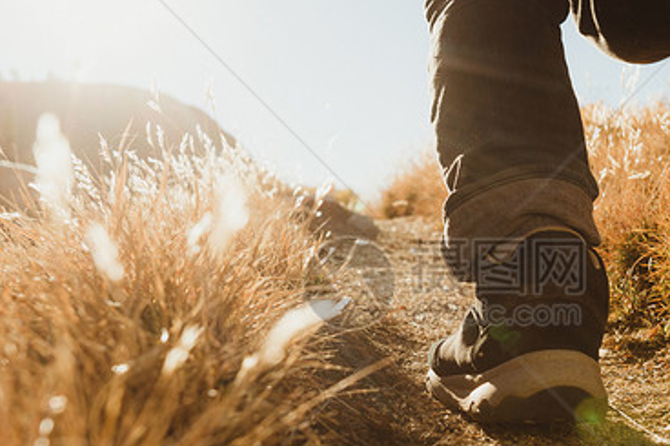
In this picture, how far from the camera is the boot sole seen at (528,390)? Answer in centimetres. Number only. 47.0
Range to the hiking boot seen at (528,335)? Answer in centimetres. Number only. 46.8
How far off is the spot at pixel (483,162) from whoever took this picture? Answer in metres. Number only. 0.462
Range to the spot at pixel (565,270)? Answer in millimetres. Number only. 461
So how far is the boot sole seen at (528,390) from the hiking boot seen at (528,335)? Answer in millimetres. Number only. 35
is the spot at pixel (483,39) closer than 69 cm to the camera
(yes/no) Yes.
